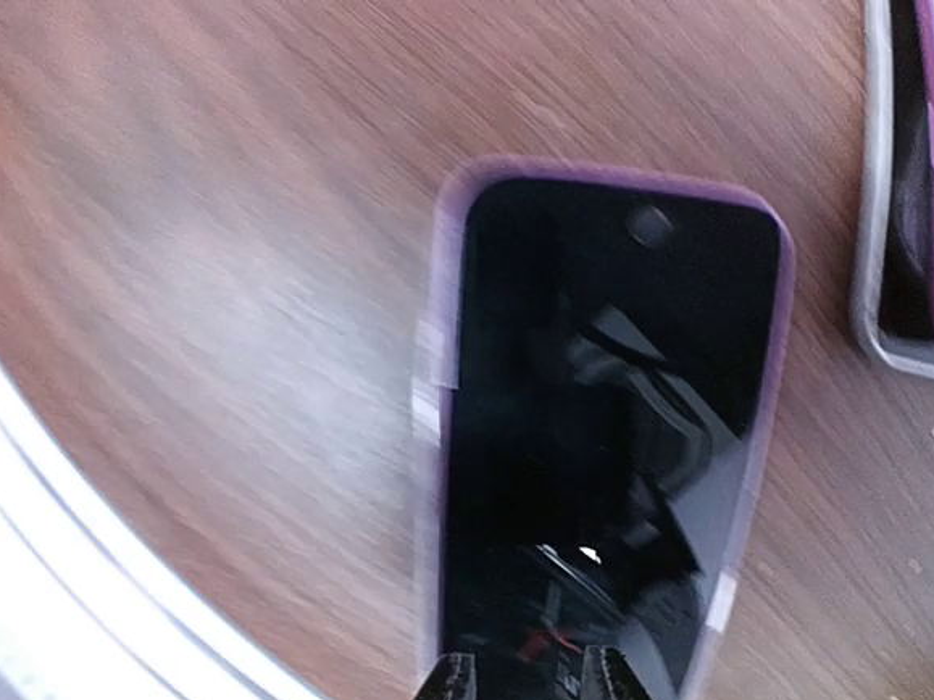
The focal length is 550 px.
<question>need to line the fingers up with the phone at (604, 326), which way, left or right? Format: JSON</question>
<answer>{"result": "right"}</answer>
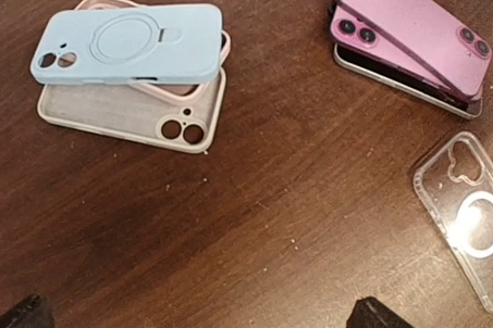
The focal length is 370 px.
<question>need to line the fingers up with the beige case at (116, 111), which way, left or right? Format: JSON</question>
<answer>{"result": "left"}</answer>
